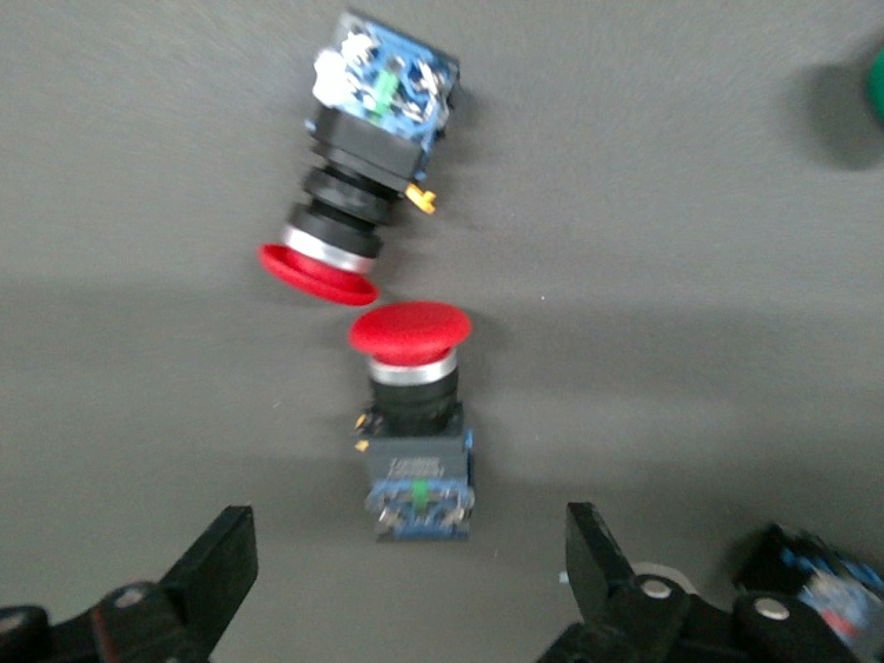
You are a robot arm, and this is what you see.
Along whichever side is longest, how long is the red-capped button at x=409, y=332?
approximately 1.5 inches

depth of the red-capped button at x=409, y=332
approximately 6.6 inches

